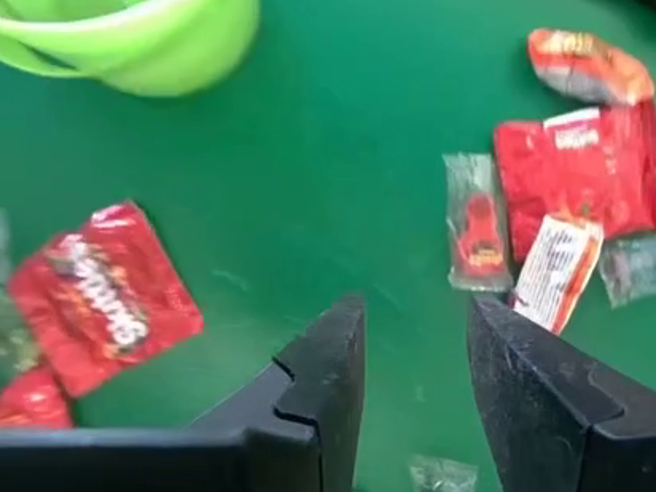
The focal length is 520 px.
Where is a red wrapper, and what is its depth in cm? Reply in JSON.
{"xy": [101, 295], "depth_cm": 26.6}
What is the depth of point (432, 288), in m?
0.29
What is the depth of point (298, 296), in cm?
28.5
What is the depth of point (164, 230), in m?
0.28
